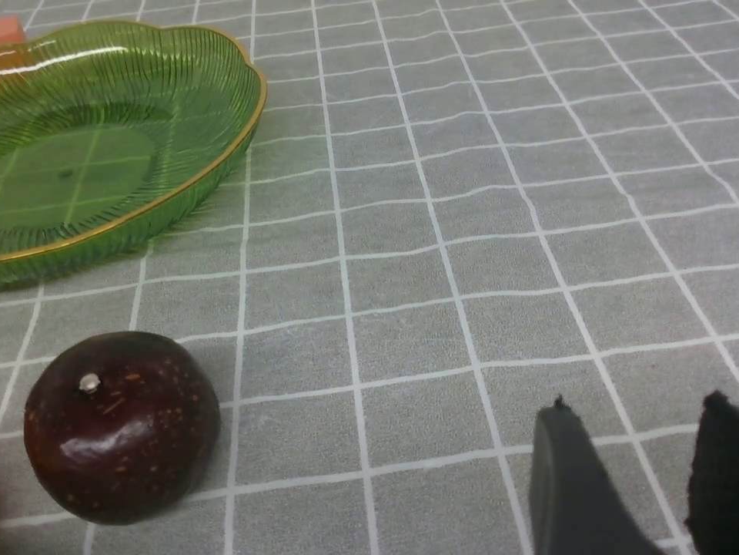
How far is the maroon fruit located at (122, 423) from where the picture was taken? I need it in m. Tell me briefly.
The camera is separated from the maroon fruit located at (122, 423) by 0.221 m.

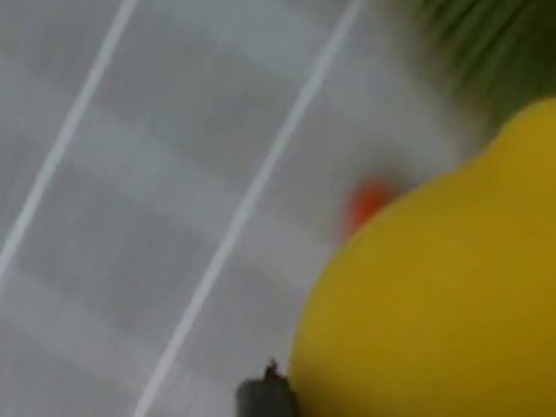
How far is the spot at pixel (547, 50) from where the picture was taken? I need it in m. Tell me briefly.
The camera is separated from the spot at pixel (547, 50) by 0.251 m.

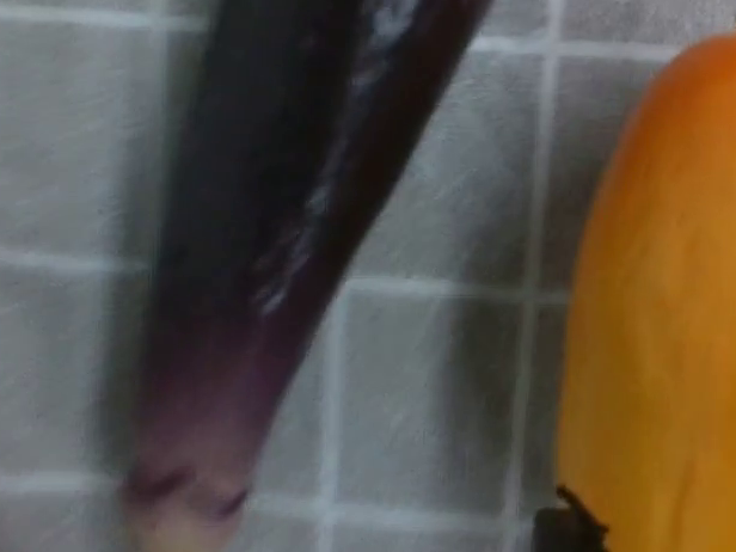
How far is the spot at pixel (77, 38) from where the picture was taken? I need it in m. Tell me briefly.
The camera is separated from the spot at pixel (77, 38) by 0.207 m.

